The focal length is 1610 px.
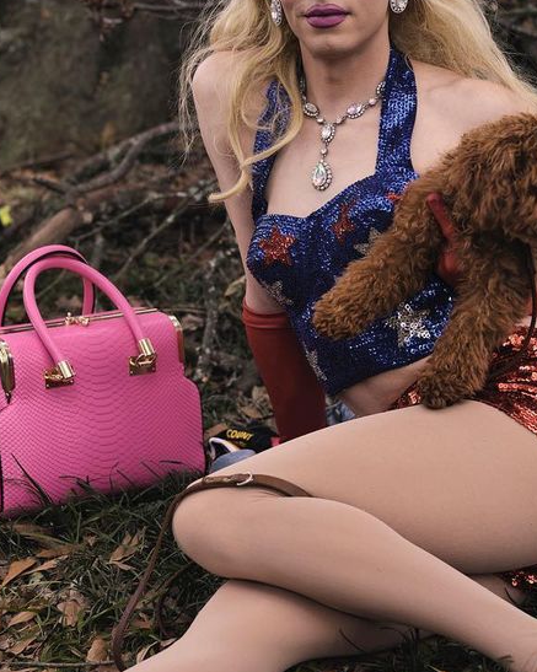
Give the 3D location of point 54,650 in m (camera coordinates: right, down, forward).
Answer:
(-0.46, 0.68, 3.54)

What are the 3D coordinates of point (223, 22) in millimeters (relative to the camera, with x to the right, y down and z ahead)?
(-111, -766, 3916)

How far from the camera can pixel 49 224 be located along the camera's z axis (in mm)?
5490

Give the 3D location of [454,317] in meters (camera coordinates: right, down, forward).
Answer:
(0.37, -0.04, 3.18)

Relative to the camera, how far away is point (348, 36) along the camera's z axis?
3.54 metres

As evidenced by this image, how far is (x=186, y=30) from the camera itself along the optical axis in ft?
19.6

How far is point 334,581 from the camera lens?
310 centimetres

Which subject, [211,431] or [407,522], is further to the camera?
[211,431]

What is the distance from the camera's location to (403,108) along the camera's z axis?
3630 millimetres

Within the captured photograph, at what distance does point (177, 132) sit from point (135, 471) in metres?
2.33

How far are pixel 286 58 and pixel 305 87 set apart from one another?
0.08 metres

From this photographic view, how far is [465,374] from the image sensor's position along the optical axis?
3.17 m

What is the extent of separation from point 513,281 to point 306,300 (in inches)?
26.0

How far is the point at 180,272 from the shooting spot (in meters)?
5.50

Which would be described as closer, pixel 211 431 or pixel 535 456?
pixel 535 456

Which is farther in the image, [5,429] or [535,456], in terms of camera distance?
[5,429]

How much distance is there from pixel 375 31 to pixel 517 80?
398mm

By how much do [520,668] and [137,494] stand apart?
4.25 feet

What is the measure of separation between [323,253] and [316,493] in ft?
2.05

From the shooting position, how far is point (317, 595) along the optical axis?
3.14 metres

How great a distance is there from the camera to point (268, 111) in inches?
149
